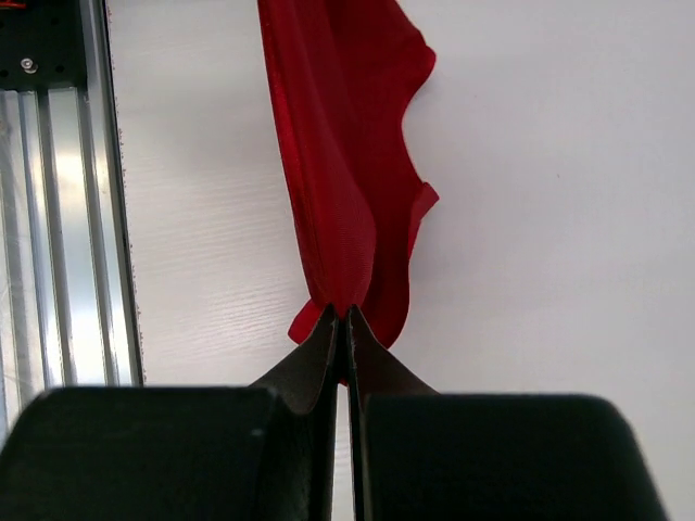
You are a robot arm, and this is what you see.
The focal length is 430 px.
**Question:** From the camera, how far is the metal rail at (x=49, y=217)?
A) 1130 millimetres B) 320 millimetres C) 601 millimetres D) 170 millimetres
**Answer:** B)

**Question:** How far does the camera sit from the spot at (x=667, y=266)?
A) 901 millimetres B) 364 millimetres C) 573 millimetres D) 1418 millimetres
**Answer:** B)

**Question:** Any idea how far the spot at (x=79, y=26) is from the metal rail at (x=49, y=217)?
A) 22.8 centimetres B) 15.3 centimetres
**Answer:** B)

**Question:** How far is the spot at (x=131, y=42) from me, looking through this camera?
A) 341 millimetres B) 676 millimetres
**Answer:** A)

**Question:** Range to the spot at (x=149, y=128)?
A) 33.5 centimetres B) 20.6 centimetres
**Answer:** A)

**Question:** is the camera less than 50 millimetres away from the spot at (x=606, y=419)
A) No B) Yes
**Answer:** B)

